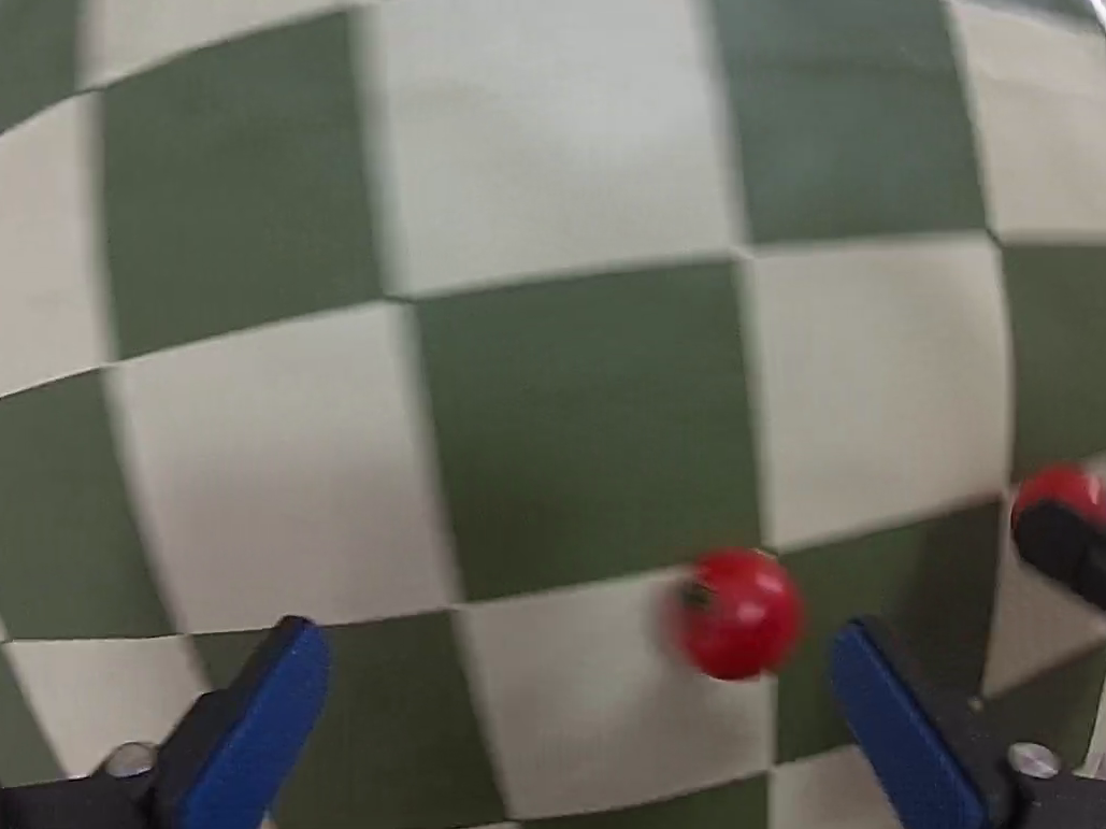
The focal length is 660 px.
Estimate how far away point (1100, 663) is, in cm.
19.1
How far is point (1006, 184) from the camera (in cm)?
15.0
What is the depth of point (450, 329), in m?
0.14
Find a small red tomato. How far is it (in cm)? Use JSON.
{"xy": [735, 613], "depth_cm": 14.2}
